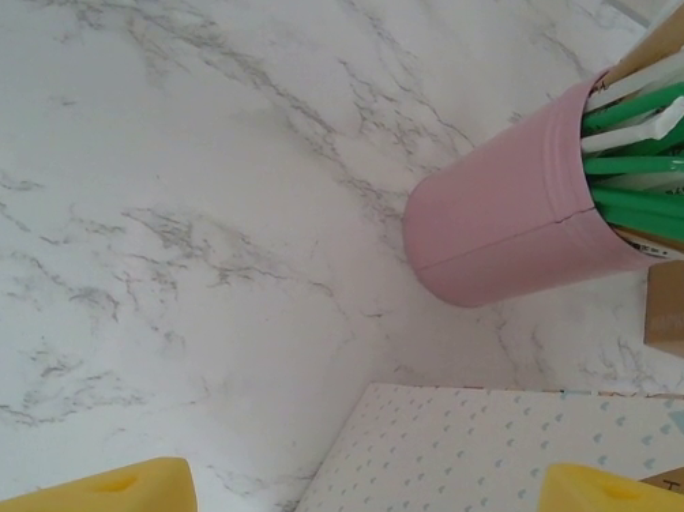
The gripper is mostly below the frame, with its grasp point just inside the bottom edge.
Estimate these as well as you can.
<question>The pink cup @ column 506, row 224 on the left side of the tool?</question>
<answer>no</answer>
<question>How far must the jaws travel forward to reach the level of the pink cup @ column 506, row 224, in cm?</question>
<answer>Still 21.4 centimetres.</answer>
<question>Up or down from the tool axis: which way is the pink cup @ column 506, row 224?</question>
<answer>You'd move down.</answer>
